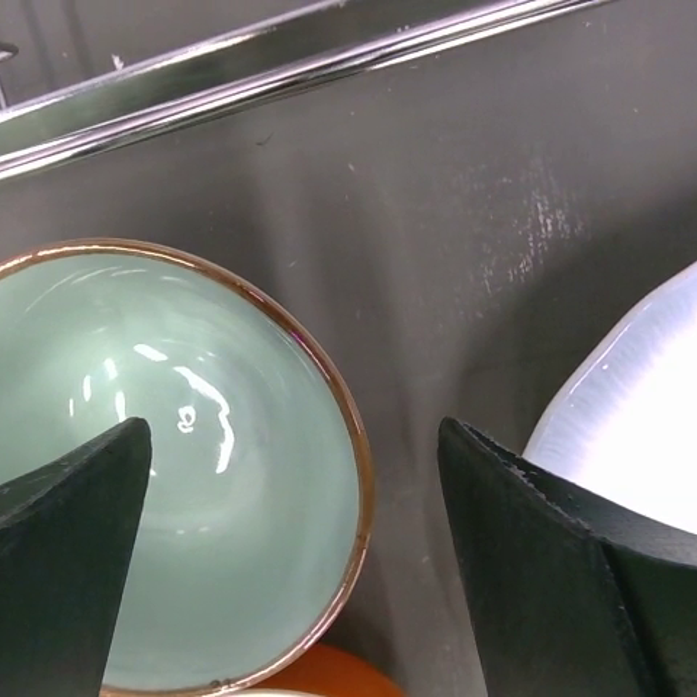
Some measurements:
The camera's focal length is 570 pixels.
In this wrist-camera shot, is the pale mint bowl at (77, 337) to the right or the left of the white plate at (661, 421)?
left
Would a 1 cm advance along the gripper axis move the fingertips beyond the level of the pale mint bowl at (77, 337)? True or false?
false
